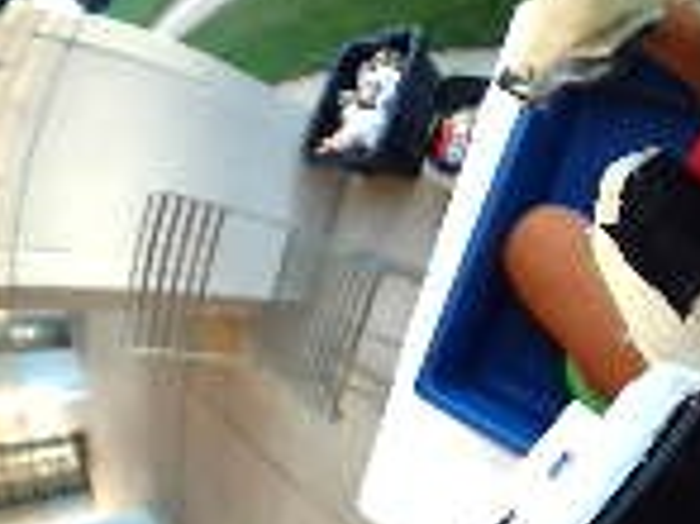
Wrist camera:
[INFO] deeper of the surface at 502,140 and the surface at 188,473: The surface at 188,473
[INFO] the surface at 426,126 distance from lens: 1.34 m
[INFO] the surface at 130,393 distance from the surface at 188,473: 1.61 m
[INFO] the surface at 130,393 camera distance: 3.58 m
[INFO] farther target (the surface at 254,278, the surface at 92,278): The surface at 254,278
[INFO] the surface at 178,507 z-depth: 2.58 m
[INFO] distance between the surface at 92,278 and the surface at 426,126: 1.22 m
